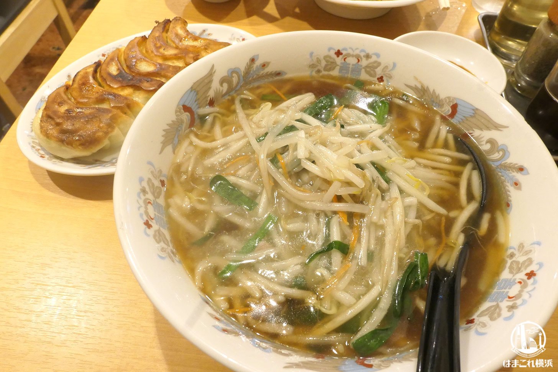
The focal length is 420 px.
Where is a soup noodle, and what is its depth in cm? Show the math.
Pixel: (330, 212)
Edge pixels: (168, 187), (506, 242)
Apparent span = sqrt((506 - 168)**2 + (242 - 187)**2) = 342 px
Real span ~ 17.9 cm
Distance = focal length * real span / apparent span = 420 * 17.9 / 342 = 22.0 cm
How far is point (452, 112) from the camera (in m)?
0.250
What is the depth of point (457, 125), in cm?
25.1
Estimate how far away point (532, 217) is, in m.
0.205
